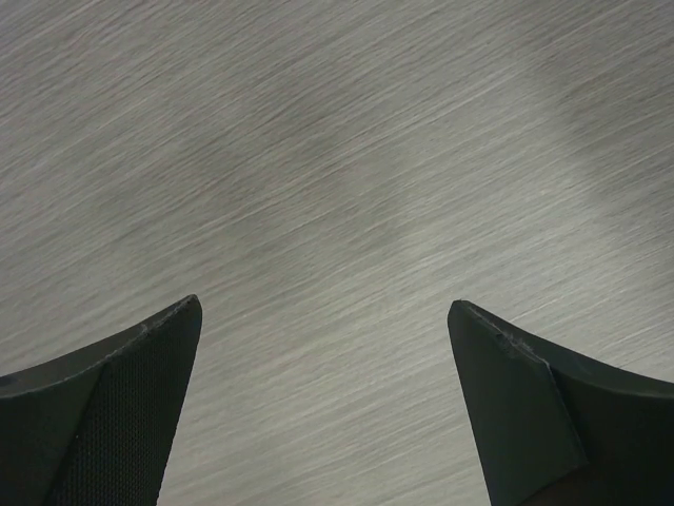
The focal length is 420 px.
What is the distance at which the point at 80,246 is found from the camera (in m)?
0.31

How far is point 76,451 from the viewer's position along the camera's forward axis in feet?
0.25

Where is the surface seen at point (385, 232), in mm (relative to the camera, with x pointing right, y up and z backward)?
(34, 16, -298)

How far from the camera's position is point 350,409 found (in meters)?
0.33

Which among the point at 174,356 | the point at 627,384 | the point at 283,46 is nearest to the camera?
the point at 627,384

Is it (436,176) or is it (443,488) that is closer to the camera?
(436,176)

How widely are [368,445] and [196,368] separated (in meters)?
0.15

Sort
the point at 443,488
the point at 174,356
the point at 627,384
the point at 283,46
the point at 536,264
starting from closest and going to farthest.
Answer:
the point at 627,384
the point at 174,356
the point at 283,46
the point at 536,264
the point at 443,488

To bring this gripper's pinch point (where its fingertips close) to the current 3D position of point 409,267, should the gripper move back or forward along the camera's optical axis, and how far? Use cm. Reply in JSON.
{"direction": "forward", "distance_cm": 15.3}

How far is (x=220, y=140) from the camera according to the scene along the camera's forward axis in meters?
0.29

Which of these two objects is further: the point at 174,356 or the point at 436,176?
the point at 436,176

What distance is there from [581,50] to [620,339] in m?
0.21

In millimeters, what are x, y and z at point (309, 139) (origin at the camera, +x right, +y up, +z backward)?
(-20, 80, -287)

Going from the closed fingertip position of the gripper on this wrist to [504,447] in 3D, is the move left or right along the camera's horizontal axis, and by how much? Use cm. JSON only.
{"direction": "right", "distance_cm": 4.6}

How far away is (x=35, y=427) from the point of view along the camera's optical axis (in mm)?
65

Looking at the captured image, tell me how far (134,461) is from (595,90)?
12.75 inches

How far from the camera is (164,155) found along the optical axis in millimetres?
292

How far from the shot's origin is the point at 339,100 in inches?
11.05

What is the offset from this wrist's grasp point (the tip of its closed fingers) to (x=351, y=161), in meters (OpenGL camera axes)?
(0.013, 0.083, -0.139)

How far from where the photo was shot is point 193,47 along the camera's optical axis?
0.28m

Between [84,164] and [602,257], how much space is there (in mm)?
380

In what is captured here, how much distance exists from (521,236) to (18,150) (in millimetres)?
368

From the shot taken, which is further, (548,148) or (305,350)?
(305,350)

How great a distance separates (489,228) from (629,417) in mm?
246

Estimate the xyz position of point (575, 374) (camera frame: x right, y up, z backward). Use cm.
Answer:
(4.6, -2.3, -7.9)

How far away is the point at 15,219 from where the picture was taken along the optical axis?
306mm

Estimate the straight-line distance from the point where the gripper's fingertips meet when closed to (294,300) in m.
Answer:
0.17
